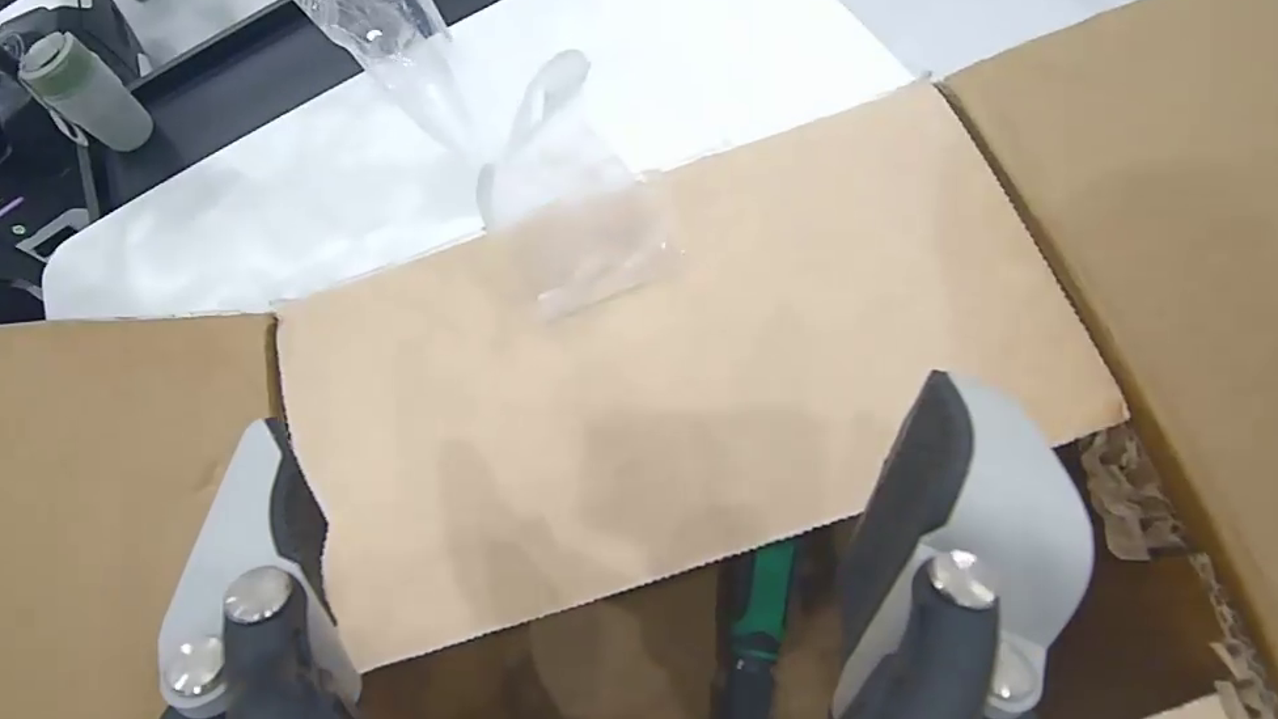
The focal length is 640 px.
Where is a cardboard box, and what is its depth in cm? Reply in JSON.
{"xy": [7, 497], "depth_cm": 16.8}
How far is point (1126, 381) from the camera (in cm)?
16.0
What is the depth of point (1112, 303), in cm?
16.3
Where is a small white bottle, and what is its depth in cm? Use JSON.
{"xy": [64, 73], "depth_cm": 67.9}
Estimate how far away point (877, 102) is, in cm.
20.3
